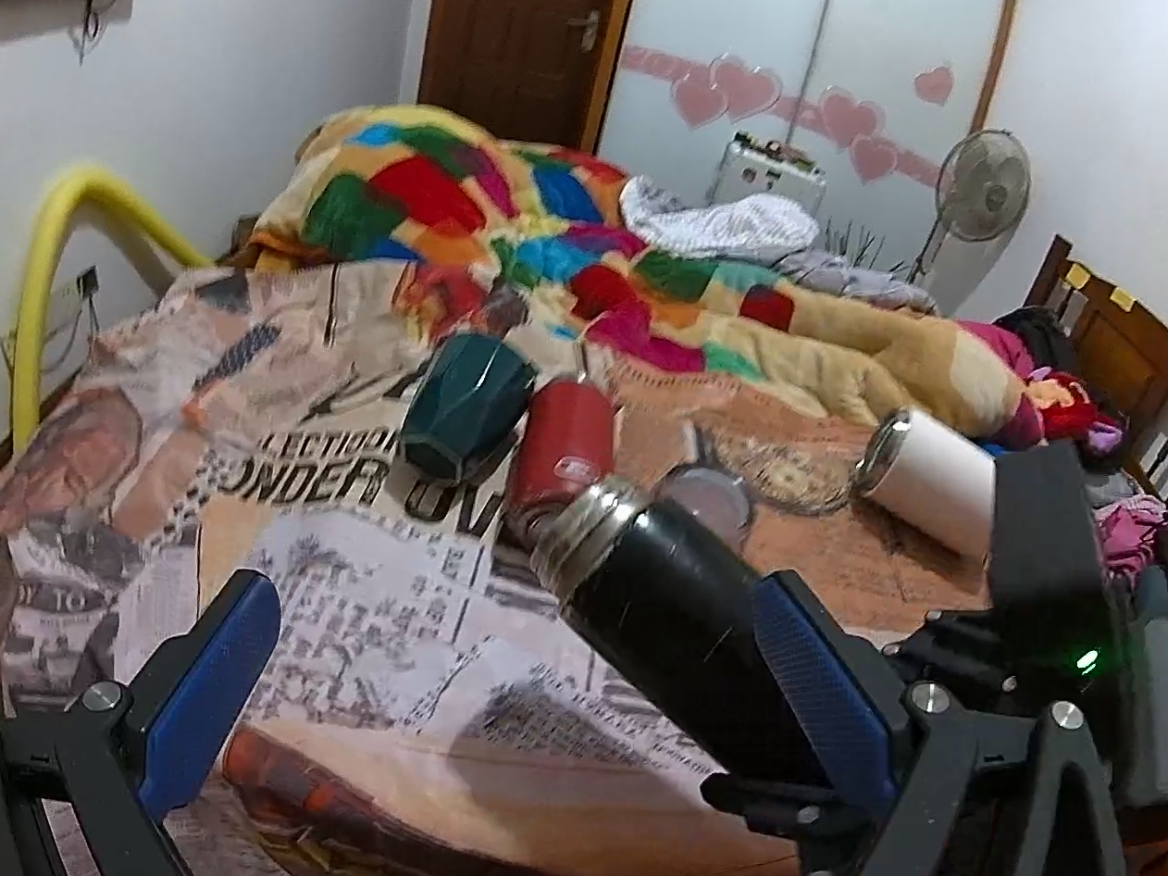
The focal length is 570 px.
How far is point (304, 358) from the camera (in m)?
0.603
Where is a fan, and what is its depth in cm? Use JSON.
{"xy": [978, 188], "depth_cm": 126.3}
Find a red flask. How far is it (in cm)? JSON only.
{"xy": [562, 456], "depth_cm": 32.0}
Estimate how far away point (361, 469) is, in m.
0.366
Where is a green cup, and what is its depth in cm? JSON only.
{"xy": [465, 406], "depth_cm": 34.5}
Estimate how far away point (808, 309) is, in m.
0.781
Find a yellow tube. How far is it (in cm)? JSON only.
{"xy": [53, 253], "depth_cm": 83.2}
